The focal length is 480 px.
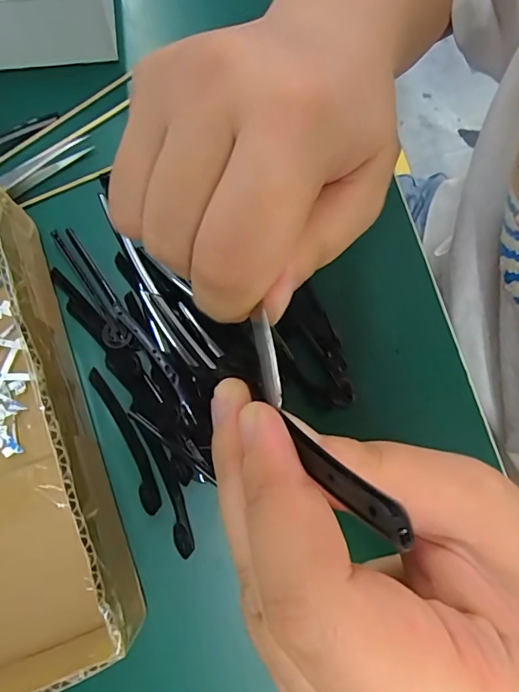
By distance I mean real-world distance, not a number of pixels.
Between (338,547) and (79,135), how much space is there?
26.4cm

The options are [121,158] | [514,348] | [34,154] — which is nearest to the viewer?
[121,158]

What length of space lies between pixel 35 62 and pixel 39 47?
0.012 m

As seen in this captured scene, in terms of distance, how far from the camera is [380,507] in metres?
0.077

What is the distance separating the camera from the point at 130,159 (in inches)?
5.20

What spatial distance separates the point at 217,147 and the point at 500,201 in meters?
0.235

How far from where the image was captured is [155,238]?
12.3cm

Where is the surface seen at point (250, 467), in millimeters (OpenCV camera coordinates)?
(-2, 24, 99)

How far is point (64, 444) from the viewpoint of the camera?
0.589 ft

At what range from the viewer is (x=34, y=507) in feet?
0.716

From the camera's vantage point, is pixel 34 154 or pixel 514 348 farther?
pixel 514 348

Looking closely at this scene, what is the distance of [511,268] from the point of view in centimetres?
27.3

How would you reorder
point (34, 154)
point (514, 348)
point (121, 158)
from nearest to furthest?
point (121, 158)
point (34, 154)
point (514, 348)

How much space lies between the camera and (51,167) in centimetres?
26.2

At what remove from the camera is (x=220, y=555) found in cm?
23.2

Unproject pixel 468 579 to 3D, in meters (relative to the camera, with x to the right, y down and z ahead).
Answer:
(0.045, 0.050, 0.105)

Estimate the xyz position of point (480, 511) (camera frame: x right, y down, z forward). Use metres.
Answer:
(0.051, 0.038, 0.113)

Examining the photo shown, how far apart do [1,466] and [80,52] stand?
22.9cm

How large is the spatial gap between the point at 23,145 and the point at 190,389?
0.551ft

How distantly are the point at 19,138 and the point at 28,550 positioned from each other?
213 millimetres

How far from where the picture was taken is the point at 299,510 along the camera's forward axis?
0.089 metres

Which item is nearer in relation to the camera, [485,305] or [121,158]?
[121,158]
